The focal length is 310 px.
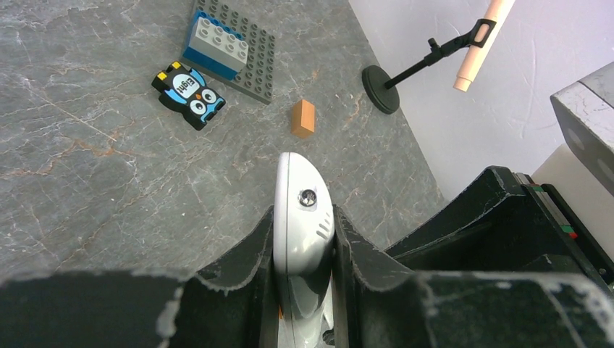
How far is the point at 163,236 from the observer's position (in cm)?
28.9

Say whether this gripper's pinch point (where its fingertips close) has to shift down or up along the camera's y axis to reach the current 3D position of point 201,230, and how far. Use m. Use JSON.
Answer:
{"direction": "down", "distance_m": 0.038}

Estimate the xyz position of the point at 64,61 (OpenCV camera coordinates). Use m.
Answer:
(-0.228, -0.104, 0.283)

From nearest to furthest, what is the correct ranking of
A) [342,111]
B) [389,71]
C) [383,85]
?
[342,111] < [383,85] < [389,71]

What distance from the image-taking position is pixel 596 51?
552 mm

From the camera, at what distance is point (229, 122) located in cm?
38.6

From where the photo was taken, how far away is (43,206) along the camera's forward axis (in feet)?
0.781

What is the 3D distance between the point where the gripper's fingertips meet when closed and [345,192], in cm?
34.9

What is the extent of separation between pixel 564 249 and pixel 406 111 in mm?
704

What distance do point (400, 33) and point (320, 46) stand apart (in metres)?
0.268

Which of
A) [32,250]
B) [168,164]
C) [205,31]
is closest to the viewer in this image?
[32,250]

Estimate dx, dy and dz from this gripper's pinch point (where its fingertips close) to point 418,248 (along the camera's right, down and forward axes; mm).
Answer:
(60, 21, 21)

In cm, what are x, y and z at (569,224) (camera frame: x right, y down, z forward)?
(11.1, 2.2, 13.3)

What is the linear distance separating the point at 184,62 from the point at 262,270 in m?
0.357

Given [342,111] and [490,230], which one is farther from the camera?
[342,111]

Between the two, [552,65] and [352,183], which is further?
[552,65]

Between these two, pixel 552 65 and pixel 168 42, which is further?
pixel 552 65

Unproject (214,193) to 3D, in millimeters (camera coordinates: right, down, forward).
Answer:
(-106, 22, 340)

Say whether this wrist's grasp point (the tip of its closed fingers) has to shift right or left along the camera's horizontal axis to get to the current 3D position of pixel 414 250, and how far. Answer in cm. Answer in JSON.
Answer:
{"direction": "right", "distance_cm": 5.9}

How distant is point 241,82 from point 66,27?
0.184m

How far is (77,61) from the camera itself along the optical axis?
29.1 centimetres

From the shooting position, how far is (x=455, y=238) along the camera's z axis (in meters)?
0.160

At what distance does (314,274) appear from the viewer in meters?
0.100

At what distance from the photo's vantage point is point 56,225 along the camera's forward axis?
23.9 centimetres

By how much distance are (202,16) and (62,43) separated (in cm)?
14.9

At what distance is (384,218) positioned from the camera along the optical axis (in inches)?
21.23

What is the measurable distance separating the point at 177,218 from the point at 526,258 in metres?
0.282
